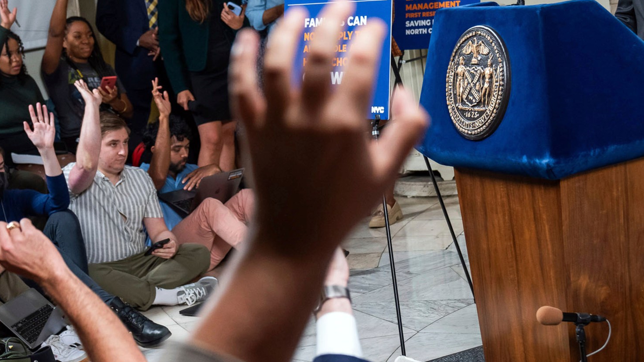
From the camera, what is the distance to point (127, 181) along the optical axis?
4.27 meters

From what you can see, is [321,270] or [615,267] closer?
[321,270]

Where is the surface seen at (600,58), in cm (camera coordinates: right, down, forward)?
(68, -30, 220)

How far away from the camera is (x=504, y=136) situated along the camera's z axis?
7.43 ft

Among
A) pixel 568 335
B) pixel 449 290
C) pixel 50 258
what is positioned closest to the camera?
pixel 50 258

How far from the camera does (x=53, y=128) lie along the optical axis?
12.5 feet

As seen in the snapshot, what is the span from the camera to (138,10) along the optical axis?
571 cm

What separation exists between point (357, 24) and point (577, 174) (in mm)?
1688

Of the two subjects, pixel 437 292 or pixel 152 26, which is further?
pixel 152 26

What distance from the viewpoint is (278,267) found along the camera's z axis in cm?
44

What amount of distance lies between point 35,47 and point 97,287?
228cm

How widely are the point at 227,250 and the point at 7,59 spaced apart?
5.12ft

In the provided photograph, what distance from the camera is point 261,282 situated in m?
0.45

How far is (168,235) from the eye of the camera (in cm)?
435

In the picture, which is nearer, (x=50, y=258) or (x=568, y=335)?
(x=50, y=258)

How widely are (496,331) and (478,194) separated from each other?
0.38 meters

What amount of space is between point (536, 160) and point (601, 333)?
1.66ft

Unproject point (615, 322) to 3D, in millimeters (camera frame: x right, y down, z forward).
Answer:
(754, 365, 2338)

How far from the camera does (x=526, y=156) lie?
2.19m

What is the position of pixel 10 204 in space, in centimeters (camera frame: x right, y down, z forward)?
(-135, 10, 415)

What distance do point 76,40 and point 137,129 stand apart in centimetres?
61

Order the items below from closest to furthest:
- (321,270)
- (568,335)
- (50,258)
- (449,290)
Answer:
1. (321,270)
2. (50,258)
3. (568,335)
4. (449,290)

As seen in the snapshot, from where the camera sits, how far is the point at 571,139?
2.16m
